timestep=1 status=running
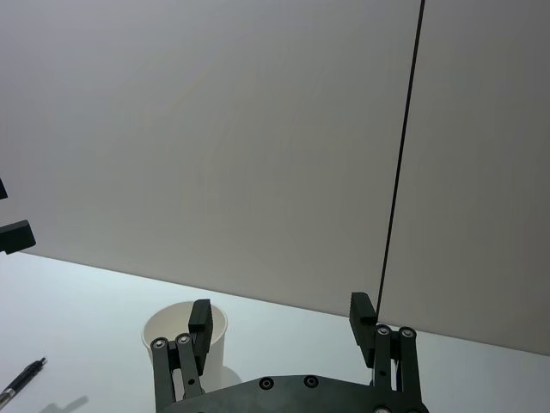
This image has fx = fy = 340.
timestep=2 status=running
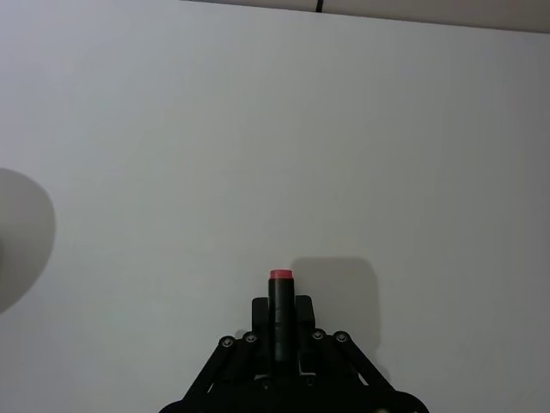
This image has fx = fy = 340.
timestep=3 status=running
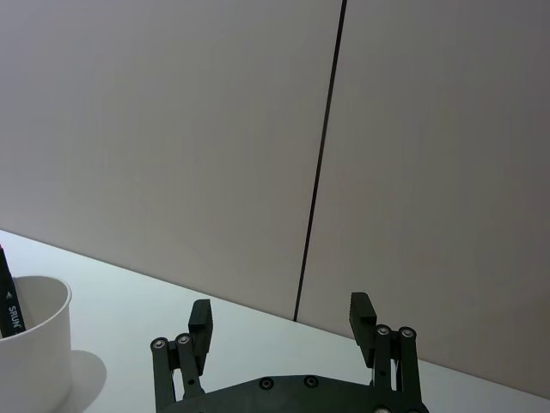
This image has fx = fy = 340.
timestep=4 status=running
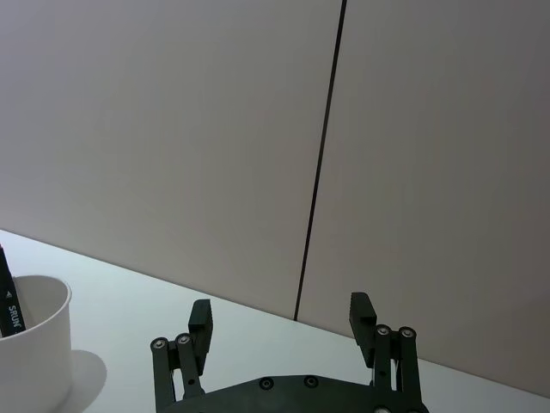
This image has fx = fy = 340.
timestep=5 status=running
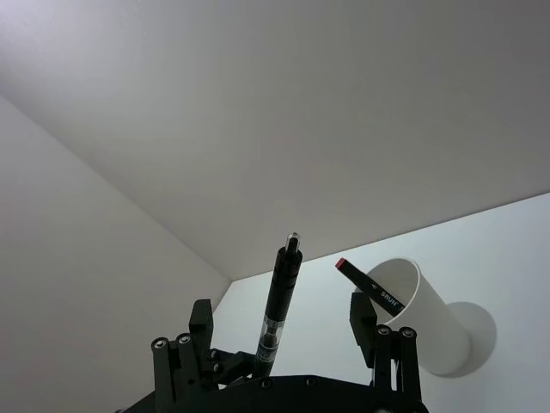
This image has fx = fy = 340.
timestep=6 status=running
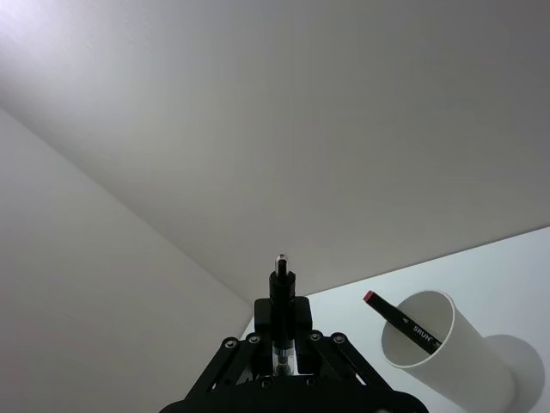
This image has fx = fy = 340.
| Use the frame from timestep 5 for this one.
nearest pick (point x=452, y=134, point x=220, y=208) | Point x=452, y=134. |
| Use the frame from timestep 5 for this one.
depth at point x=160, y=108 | 64.3 centimetres. |
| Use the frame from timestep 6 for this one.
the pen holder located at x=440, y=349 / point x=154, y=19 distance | 55.1 centimetres. |
